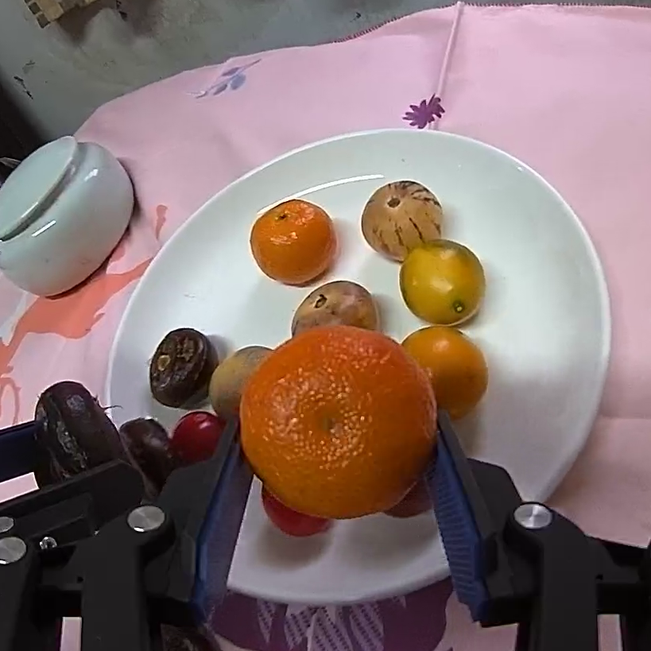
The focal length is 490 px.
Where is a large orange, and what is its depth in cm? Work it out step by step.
Position in the image: (337, 419)
Endpoints: (240, 432), (436, 412)
Size in pixels = sqrt((436 - 240)^2 + (432 - 412)^2) = 197 px
Real size ≈ 4.4 cm
Distance from the camera = focal length * real size / size in pixels = 490 * 4.4 / 197 = 10.9 cm
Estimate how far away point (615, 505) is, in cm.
16.3
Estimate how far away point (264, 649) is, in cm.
17.6
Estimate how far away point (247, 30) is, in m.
0.88
